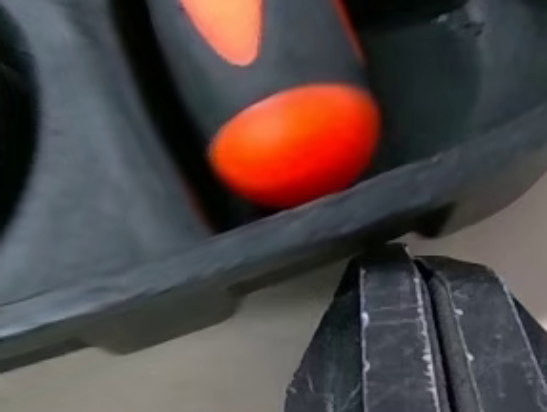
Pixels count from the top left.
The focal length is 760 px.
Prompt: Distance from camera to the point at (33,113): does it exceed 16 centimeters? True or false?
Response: False.

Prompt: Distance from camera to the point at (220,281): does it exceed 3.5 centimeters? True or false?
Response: True.

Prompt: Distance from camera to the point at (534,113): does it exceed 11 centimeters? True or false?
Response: False.

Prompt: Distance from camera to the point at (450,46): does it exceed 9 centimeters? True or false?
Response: True.

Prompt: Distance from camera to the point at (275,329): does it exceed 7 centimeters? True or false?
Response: True.

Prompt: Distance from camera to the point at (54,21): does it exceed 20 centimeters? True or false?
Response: False.

